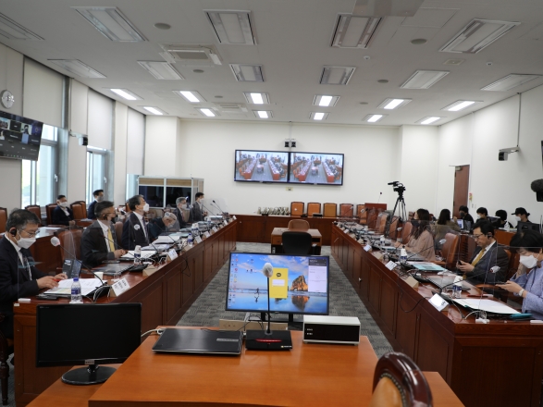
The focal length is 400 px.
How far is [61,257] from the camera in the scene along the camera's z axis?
2940 millimetres

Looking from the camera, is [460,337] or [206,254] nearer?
[460,337]

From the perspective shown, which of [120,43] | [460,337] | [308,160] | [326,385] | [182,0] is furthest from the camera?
[308,160]

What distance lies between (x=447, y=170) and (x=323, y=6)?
8024 millimetres

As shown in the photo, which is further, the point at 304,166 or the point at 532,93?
the point at 304,166

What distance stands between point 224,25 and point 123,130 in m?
6.50

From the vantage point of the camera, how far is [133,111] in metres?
11.0

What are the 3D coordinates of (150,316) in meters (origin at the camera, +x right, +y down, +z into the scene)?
(-0.97, 0.91, 3.25)

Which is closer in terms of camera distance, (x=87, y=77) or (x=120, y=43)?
(x=120, y=43)

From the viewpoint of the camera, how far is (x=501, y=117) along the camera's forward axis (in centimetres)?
807

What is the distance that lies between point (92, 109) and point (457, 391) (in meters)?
8.87

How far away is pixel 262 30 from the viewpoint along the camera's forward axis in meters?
4.83

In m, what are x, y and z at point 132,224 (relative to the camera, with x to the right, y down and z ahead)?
(-1.56, 0.23, 4.57)

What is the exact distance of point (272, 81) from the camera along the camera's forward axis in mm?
7272

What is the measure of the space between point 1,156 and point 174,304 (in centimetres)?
412

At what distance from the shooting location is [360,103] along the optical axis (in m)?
8.66

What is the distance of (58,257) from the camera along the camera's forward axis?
9.66 feet

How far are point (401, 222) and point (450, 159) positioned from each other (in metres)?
6.32

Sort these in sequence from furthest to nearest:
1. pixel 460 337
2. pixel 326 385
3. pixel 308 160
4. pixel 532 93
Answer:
pixel 308 160, pixel 532 93, pixel 460 337, pixel 326 385

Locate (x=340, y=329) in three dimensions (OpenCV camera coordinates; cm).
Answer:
(33, 60, 188)

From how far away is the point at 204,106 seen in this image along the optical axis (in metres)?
9.89

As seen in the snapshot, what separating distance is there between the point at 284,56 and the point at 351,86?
1936 millimetres

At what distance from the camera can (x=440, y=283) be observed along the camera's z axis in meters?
2.94
